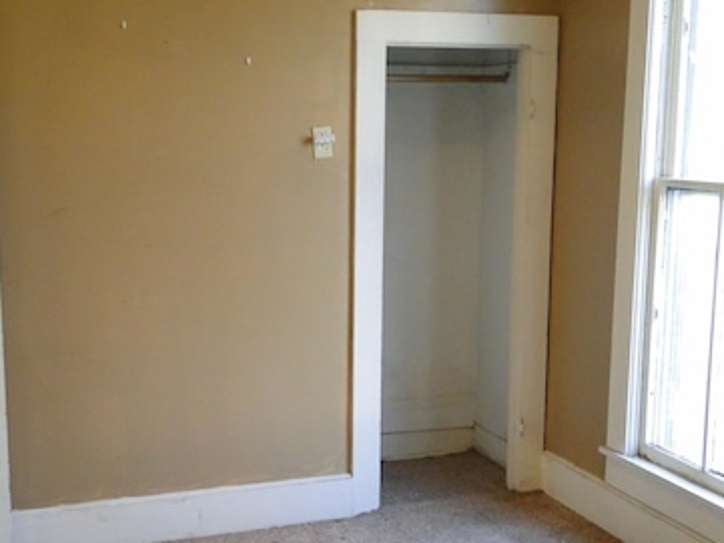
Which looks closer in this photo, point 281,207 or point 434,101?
point 281,207

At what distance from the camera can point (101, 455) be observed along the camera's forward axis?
3472 millimetres

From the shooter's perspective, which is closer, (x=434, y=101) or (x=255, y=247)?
(x=255, y=247)

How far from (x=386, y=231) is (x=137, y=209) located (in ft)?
4.55

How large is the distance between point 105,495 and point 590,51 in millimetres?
2512

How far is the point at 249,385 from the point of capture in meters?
3.66

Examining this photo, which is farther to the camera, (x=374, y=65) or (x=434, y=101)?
(x=434, y=101)

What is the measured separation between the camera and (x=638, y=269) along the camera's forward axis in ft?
11.4

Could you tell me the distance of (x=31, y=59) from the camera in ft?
10.6

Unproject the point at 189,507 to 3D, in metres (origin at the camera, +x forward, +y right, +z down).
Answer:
(3.60, -0.66, 0.91)

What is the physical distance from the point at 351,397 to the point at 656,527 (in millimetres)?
1225

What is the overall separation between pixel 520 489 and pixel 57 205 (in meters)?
2.26

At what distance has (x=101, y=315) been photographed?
342 cm

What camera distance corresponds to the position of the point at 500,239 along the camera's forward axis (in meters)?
4.39

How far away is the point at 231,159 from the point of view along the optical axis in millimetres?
3527

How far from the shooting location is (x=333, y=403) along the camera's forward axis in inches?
149

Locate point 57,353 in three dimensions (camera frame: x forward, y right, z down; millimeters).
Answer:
(3371, -1097, 296)

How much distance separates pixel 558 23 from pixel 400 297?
1421mm

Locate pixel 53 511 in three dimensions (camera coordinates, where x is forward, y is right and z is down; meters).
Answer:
(3.41, -1.13, 0.88)

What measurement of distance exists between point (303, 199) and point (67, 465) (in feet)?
4.34

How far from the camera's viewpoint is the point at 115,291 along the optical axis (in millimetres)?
3428
